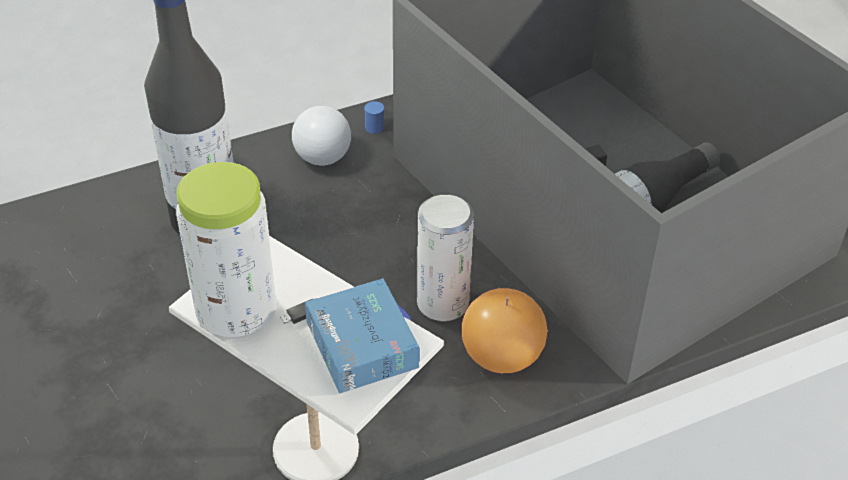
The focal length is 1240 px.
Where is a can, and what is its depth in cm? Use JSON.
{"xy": [444, 257], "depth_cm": 117.8}
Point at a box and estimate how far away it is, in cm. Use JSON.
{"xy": [362, 335], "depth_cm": 96.7}
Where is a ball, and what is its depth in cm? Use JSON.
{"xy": [321, 135], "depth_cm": 136.3}
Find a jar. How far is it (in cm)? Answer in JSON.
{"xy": [226, 248], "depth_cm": 91.9}
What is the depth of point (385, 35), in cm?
304.4
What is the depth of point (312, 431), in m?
1.11
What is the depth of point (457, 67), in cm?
121.5
